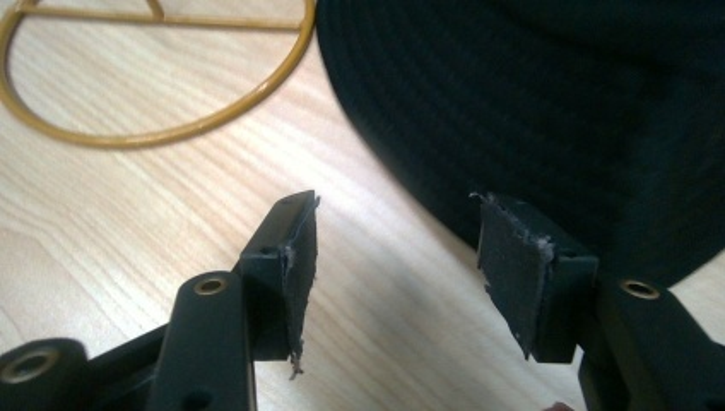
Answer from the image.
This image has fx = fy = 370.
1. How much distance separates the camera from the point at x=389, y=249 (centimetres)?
13.9 centimetres
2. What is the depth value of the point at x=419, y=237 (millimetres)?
141 millimetres
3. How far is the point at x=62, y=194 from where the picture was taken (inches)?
6.0 inches
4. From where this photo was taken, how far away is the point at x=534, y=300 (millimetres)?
74 millimetres
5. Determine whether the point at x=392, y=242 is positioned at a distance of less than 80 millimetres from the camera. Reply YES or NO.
NO
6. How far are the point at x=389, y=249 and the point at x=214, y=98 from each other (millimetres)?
108 millimetres
